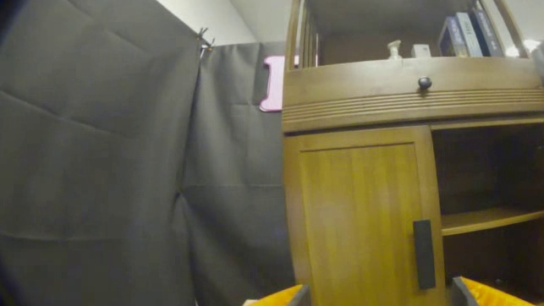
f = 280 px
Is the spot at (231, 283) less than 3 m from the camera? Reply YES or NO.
YES
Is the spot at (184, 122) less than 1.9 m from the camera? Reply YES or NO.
YES
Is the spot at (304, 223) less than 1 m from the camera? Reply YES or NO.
YES
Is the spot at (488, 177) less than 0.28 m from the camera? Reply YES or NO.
NO
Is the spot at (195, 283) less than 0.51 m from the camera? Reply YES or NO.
NO
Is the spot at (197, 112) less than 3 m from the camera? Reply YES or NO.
YES
